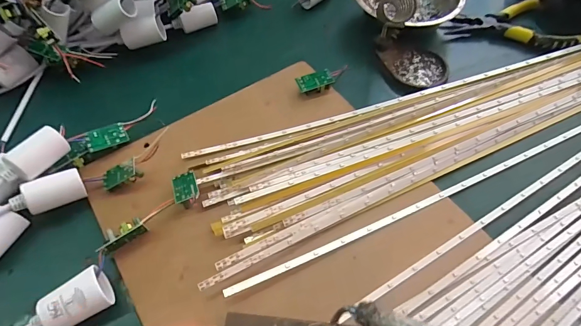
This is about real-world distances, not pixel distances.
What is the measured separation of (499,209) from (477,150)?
6.1 cm

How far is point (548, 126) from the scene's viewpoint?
37.0 cm

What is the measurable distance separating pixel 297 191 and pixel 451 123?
0.17 meters

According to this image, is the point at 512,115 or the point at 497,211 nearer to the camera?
the point at 497,211

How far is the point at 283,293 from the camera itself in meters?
0.28

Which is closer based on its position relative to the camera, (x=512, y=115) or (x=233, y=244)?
(x=233, y=244)

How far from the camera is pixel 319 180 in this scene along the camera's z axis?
32.8cm

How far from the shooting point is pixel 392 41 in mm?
422

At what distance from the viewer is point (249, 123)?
37.4cm

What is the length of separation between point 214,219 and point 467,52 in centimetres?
35.4

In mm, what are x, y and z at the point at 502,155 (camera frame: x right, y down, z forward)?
(203, -7, 352)

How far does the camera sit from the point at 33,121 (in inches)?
14.89

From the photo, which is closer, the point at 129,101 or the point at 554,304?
the point at 554,304

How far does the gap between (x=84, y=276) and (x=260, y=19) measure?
356 mm

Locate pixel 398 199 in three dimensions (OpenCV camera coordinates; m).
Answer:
(0.095, 0.032, 0.323)

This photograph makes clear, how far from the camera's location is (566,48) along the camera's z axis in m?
0.41

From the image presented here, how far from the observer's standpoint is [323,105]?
15.30 inches

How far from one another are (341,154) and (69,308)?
0.25 meters

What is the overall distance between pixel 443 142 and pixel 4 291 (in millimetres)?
398

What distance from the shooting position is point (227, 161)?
1.109ft

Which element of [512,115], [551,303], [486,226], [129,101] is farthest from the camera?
[129,101]

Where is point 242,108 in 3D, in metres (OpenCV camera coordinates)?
(-0.050, -0.056, 0.381)

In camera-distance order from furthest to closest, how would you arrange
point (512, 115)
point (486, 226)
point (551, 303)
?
1. point (512, 115)
2. point (486, 226)
3. point (551, 303)
